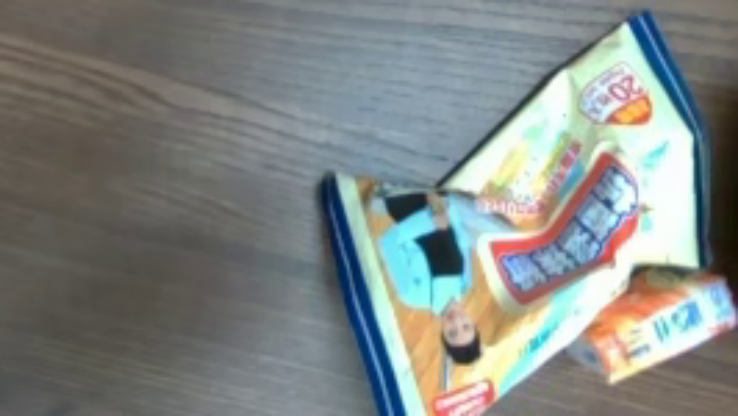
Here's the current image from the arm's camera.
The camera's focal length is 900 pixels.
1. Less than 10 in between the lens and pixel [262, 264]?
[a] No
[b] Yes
a
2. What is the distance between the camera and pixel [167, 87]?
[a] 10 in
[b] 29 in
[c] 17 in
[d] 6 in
c
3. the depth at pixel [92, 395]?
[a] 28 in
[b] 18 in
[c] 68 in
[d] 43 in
b
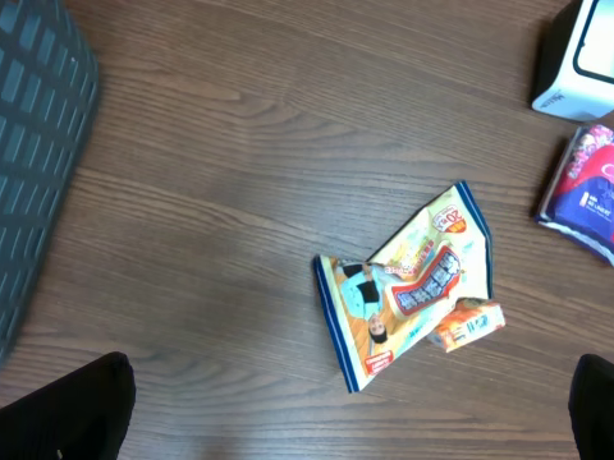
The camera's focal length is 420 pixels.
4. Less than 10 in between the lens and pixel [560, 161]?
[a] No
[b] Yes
a
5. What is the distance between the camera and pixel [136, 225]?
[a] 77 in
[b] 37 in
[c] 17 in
c
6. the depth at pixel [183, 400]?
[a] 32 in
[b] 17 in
b
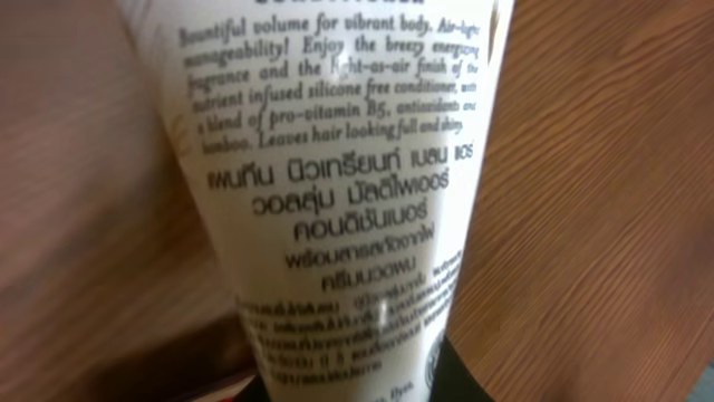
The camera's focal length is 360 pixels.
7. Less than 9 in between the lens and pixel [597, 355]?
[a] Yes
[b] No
b
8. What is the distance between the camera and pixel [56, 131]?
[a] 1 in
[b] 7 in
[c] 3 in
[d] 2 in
b
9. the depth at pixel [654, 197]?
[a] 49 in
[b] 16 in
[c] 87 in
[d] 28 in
b
